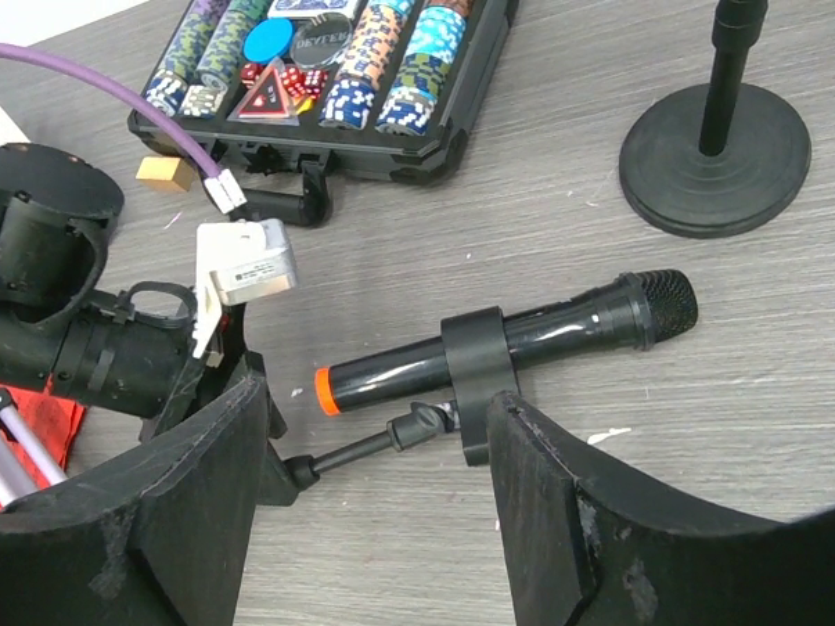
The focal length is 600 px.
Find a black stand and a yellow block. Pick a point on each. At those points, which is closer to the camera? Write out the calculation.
Black stand: at (715, 153), depth ≈ 38.7 cm
Yellow block: at (165, 173), depth ≈ 58.3 cm
Comparison: 38.7 < 58.3
Closer: black stand
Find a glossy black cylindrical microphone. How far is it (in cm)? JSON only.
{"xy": [634, 312], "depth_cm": 35.4}
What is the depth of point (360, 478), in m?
0.43
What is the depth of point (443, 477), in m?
0.41
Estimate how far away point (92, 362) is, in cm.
30.2
